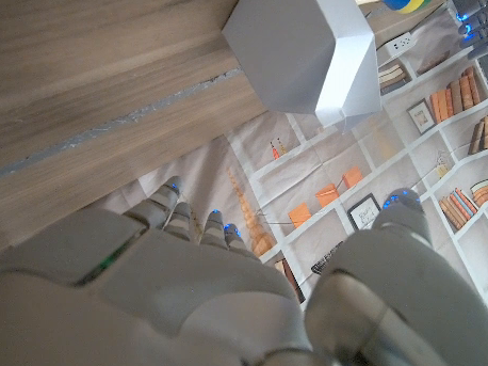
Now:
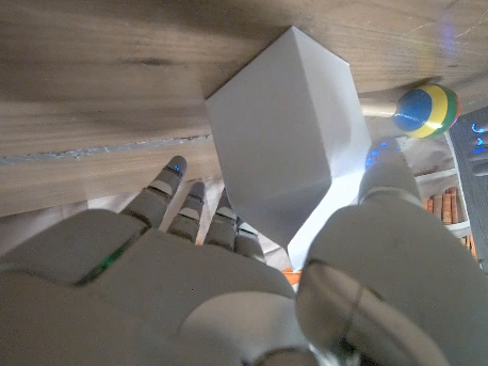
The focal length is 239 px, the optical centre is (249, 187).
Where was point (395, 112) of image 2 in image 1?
out of view
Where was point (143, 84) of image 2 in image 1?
[179, 25]
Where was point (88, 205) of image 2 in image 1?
[140, 183]
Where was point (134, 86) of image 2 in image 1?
[174, 29]
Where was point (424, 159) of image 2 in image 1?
[433, 49]
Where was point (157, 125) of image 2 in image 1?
[188, 69]
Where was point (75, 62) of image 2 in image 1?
[139, 15]
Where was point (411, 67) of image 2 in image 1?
out of view
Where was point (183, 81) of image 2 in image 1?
[206, 13]
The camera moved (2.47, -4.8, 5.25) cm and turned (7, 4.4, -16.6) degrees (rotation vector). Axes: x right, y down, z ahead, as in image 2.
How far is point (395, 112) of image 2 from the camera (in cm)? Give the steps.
Same point in image 1: out of view, so can't triangulate
Depth ≈ 25.3 cm
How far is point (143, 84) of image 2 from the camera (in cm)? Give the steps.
Same point in image 1: (179, 25)
Lens distortion: small, but non-square pixels can throw off triangulation
Depth ≈ 13.4 cm
